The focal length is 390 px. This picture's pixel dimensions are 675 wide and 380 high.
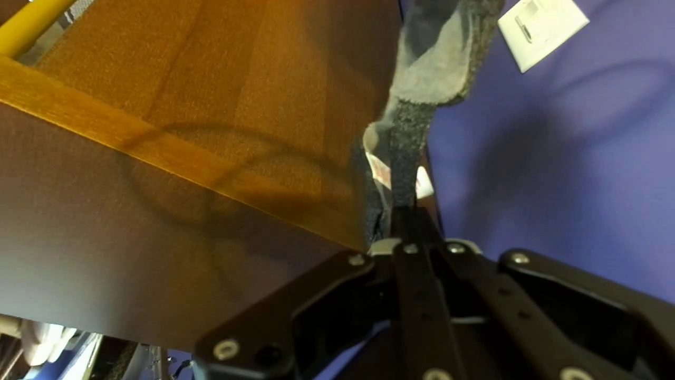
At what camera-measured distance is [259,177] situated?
31.0cm

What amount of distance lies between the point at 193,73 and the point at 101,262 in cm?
18.2

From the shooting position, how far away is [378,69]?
1.895 feet

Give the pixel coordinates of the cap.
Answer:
[434,78]

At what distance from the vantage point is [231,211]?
0.29m

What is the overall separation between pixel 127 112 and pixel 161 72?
0.06 meters

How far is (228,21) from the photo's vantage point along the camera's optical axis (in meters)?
0.40

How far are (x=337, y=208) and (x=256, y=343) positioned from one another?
26.3 cm

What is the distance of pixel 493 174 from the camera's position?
0.44m

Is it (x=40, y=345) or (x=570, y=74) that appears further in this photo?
(x=40, y=345)

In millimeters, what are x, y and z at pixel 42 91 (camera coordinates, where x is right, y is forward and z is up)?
(-180, 236, 61)

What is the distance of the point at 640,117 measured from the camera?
33.5cm

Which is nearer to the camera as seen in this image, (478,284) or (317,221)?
(478,284)

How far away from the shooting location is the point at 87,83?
259mm

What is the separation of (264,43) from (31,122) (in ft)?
0.80

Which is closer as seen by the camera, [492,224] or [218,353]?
[218,353]

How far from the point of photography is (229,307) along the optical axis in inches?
15.84

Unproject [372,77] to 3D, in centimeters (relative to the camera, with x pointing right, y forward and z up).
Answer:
(4.7, 54.7, 16.1)
